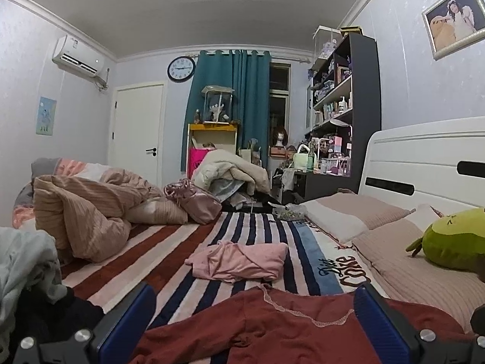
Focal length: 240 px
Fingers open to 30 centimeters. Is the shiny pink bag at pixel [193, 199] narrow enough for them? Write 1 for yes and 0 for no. 1
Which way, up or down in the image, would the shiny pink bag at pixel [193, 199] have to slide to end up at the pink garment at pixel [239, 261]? down
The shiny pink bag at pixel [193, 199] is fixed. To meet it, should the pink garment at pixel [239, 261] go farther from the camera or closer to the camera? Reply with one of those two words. farther
